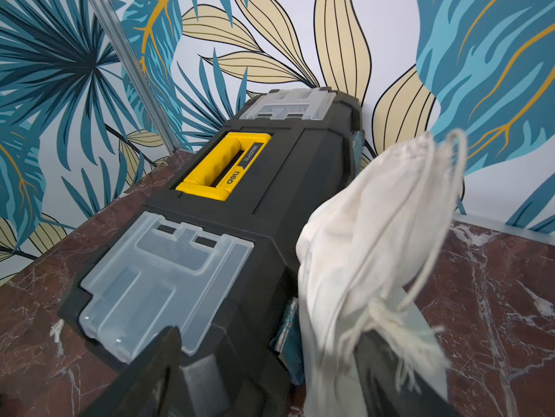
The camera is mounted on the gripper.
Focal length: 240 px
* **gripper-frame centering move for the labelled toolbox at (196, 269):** left: 6 centimetres / down: 4 centimetres
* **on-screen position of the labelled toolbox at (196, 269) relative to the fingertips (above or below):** above
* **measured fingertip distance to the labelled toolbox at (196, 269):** 10 centimetres
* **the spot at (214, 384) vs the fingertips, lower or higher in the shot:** lower
